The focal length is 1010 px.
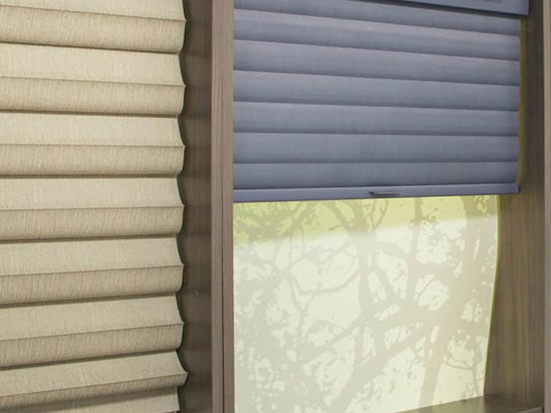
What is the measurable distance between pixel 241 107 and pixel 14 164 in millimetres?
451

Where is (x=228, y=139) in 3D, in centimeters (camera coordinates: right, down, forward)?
(-9, -13, 195)

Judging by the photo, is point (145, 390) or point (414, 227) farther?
point (414, 227)

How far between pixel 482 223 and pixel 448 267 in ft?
0.51

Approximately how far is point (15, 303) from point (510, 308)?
1.24 m

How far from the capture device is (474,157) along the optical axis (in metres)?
2.40

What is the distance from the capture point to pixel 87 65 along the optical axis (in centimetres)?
194

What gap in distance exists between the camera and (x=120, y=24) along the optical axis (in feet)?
6.44

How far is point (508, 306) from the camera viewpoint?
256cm

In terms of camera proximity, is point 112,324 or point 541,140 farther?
point 541,140

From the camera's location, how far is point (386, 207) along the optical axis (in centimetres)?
245

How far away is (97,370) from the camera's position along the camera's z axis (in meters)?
1.99

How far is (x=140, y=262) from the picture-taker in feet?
6.60

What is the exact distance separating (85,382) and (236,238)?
1.50 ft

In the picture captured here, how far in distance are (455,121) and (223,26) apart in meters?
0.69

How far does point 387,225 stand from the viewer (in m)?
2.45

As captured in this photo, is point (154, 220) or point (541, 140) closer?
point (154, 220)

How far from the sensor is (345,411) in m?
2.41

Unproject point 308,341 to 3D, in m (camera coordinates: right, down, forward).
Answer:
(0.08, 0.31, 2.34)

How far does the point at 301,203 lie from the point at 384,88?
324mm

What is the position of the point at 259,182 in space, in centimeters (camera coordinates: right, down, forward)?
(-3, -5, 210)
